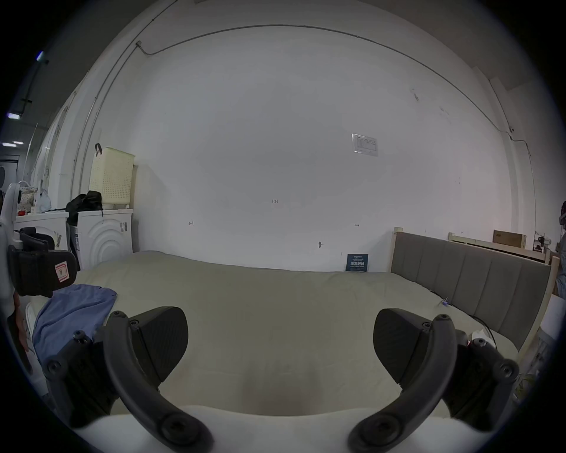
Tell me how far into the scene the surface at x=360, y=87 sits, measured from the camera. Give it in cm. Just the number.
105.5
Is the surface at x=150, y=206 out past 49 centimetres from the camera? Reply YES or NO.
YES.
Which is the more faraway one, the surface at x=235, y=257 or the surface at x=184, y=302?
surface at x=235, y=257
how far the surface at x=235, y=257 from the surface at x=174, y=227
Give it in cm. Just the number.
56.0
